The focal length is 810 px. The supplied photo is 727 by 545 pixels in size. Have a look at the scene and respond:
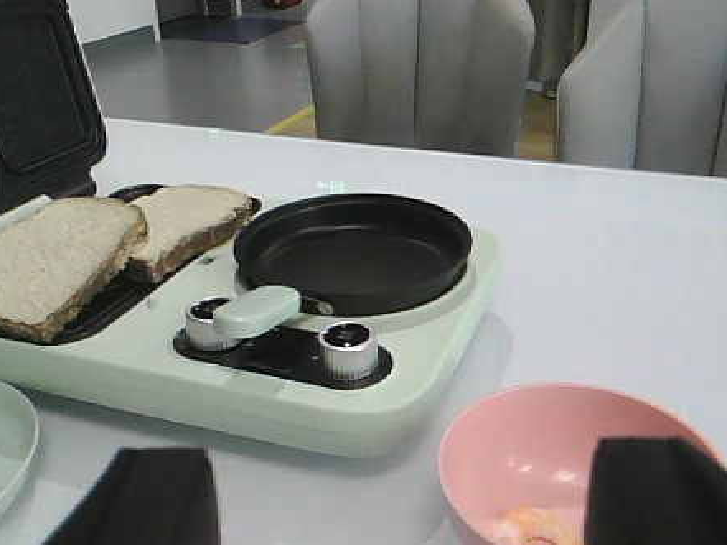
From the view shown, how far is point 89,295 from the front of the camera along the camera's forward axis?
51.1cm

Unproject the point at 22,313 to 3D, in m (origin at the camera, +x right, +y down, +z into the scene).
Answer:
(-0.202, 0.025, 0.489)

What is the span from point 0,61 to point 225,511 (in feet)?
1.277

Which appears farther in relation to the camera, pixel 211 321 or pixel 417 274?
pixel 417 274

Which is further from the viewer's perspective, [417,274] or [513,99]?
[513,99]

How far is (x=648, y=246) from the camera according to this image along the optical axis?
0.722 metres

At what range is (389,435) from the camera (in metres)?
0.425

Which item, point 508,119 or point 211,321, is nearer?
point 211,321

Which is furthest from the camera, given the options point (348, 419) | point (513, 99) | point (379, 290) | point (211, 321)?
point (513, 99)

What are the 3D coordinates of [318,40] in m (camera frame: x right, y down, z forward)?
(-0.095, -0.496, 1.743)

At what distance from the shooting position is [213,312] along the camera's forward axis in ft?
1.535

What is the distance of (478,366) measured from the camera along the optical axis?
21.84 inches

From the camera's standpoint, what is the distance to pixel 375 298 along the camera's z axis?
490 millimetres

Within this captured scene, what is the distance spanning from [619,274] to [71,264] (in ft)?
1.399

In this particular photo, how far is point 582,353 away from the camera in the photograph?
56.7 cm

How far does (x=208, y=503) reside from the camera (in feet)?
0.333

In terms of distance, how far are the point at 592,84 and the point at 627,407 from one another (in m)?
0.938

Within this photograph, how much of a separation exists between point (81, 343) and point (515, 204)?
1.555 feet

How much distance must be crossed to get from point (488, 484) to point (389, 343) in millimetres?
102

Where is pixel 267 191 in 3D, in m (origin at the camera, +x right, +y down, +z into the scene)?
(-0.102, -0.086, 0.867)

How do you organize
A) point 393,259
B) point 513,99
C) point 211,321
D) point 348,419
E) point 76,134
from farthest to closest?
point 513,99, point 76,134, point 393,259, point 211,321, point 348,419

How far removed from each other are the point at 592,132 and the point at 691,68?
7.12 inches

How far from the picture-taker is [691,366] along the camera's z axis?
1.803 ft
